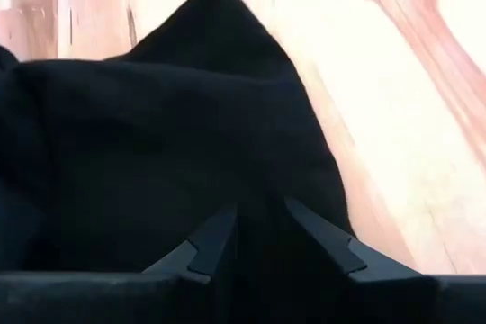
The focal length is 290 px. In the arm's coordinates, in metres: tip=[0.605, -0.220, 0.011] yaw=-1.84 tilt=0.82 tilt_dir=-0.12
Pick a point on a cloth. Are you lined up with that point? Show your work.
Cloth: pixel (260, 216)
Spot straight below the gripper: (263, 216)
Offset right in the image ≈ -0.001 m
Offset up in the image ≈ 0.001 m
Image right, in the arm's axes = (cos(yaw), sin(yaw)) = (cos(-1.84), sin(-1.84)) = (-0.266, -0.964)
Image up, in the arm's axes = (-sin(yaw), cos(yaw)) = (0.964, -0.266)
Move = offset right × image right + offset up × image up = -0.001 × (-0.266, -0.964) + 0.001 × (0.964, -0.266) = (0.001, 0.001) m
Target = tip + move = (0.605, -0.220) + (0.001, 0.001) = (0.606, -0.219) m
Distance to move = √(0.001² + 0.001²) = 0.001 m
Lined up (within 0.02 m)? 0.001 < 0.02, so yes
